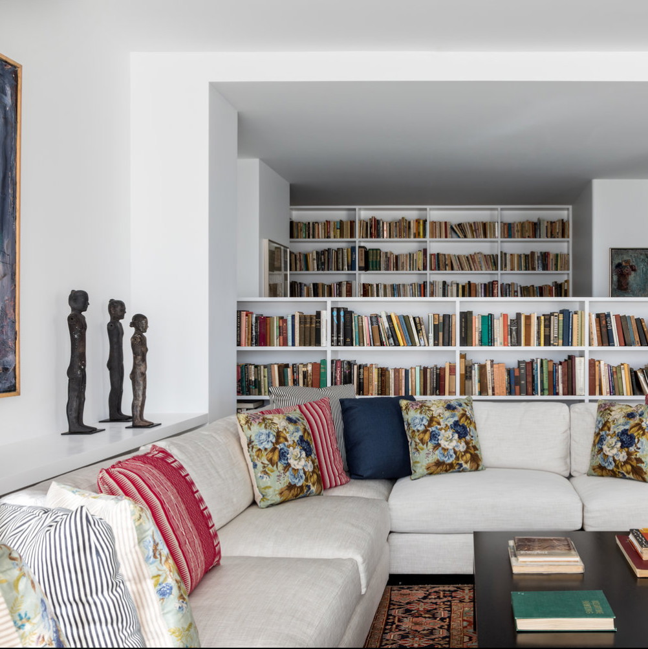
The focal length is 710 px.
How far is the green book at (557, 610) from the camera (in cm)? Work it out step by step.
Opposite edges: (512, 610), (612, 610)
Physical size ≈ 26.2 cm
Apparent size = 612 - 512 = 100 px
Distance = focal length * physical size / apparent size = 710 * 26.2 / 100 = 186.0 cm
